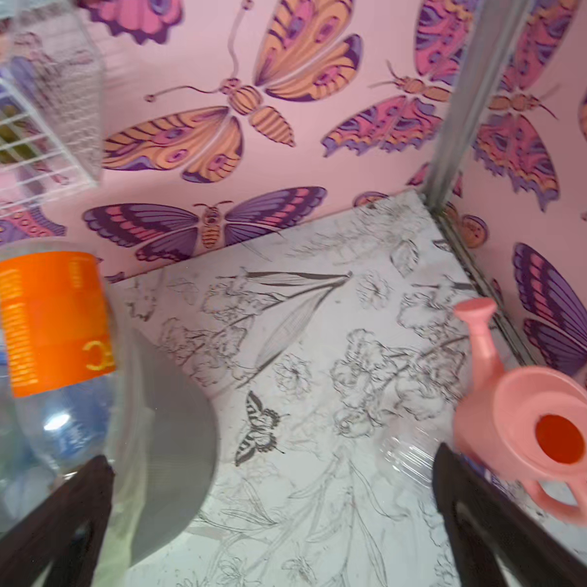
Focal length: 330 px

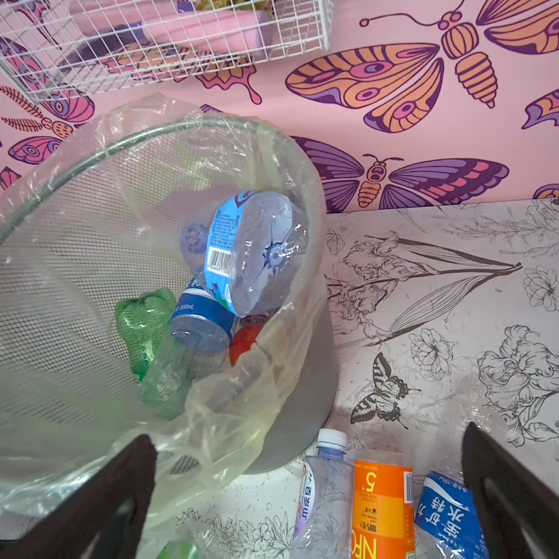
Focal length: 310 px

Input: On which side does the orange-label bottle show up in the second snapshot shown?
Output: right
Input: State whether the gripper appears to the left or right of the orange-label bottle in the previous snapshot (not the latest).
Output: right
